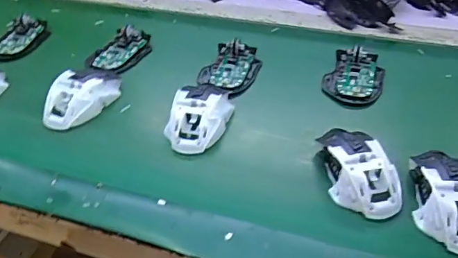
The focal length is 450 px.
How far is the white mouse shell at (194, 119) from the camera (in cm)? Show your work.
Edges: (169, 112), (233, 112)
Real size ≈ 7.6 cm
Size in the image = 233 − 169 = 64 px
Depth = focal length × real size ÷ size in the image = 450 × 7.6 ÷ 64 = 53.4 cm
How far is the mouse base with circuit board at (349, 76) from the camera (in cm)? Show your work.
Edges: (321, 79), (384, 79)
Real size ≈ 8.3 cm
Size in the image = 384 − 321 = 63 px
Depth = focal length × real size ÷ size in the image = 450 × 8.3 ÷ 63 = 59.3 cm
